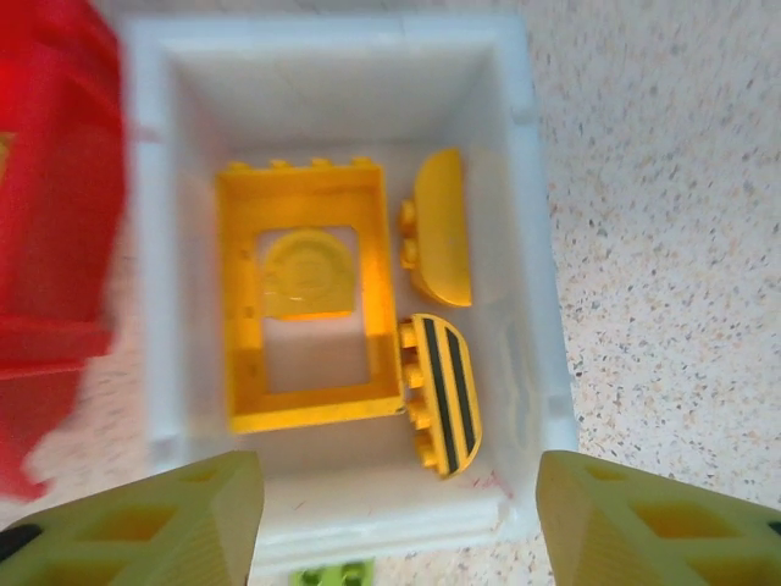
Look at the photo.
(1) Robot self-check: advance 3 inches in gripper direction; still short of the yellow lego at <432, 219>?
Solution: yes
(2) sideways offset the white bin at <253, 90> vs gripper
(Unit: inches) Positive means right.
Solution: -1.9
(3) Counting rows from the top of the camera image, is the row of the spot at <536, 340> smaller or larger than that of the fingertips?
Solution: smaller
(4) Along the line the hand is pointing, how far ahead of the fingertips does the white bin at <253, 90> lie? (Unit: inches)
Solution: 4.2
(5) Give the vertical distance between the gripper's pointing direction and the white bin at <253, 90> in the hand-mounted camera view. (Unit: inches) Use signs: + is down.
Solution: -2.5
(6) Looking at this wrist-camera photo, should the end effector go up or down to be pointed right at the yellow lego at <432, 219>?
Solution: up
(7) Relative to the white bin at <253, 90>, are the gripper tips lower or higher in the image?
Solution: lower
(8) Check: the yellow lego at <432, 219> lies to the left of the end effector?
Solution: no
